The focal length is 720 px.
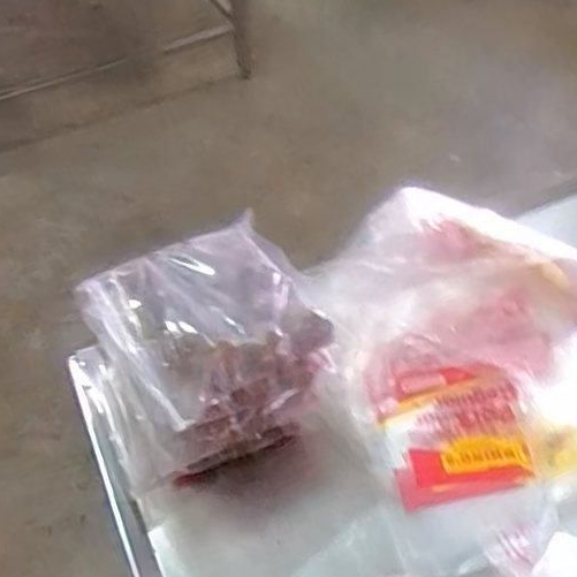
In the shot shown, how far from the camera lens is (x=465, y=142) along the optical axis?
2.235m

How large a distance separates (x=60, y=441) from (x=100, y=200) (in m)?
0.846

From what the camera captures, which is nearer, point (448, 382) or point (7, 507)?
point (448, 382)

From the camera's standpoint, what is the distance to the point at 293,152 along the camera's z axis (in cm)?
220.6

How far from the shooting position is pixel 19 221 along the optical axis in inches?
76.48

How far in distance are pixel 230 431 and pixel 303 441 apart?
0.257 feet

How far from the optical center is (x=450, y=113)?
2.314m

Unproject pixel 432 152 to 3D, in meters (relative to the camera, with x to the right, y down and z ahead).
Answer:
(0.440, -0.414, 2.224)

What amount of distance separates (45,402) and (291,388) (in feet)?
3.872

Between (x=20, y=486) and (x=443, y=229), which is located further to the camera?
(x=20, y=486)

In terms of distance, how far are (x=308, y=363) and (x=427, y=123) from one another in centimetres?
193.1

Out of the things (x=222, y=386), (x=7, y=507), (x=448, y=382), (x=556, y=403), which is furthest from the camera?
(x=7, y=507)

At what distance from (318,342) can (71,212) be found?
1.689 meters

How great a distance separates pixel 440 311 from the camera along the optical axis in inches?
23.29

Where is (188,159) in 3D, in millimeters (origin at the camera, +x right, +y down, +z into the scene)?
(-308, -396, 2240)

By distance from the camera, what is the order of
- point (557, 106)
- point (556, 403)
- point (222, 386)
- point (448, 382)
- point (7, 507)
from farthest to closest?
1. point (557, 106)
2. point (7, 507)
3. point (448, 382)
4. point (556, 403)
5. point (222, 386)

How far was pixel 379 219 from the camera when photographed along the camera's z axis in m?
0.620

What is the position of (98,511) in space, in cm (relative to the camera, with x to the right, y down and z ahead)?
(-38.7, 45.5, 144.2)

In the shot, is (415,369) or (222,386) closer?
(222,386)

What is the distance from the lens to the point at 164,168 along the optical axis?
7.332ft

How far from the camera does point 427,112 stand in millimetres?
2341

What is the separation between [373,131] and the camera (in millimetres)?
2290

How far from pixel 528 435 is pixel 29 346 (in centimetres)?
138.9
